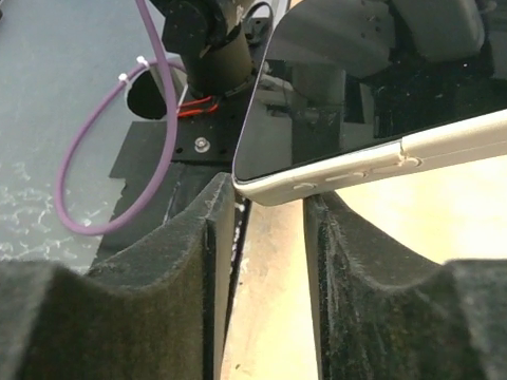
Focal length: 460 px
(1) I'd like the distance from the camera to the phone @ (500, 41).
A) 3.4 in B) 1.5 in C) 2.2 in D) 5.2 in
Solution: A) 3.4 in
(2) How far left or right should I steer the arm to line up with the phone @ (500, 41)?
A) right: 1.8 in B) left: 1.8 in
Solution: A) right: 1.8 in
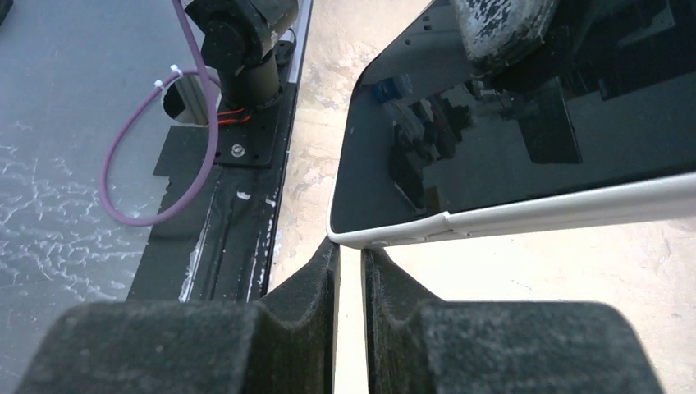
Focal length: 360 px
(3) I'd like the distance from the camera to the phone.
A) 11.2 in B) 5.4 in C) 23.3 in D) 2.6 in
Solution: D) 2.6 in
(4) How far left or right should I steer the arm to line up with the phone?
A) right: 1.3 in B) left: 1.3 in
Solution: A) right: 1.3 in
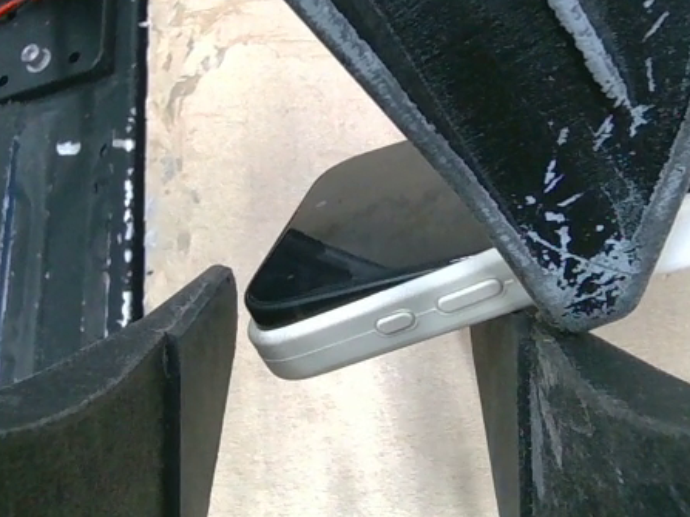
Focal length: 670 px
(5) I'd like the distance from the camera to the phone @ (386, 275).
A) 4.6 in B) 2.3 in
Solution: A) 4.6 in
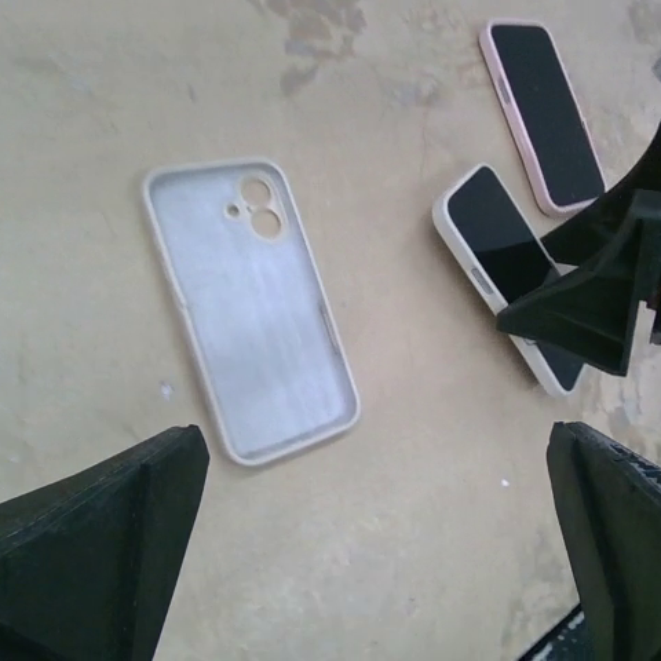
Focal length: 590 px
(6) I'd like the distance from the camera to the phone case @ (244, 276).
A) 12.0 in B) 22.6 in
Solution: A) 12.0 in
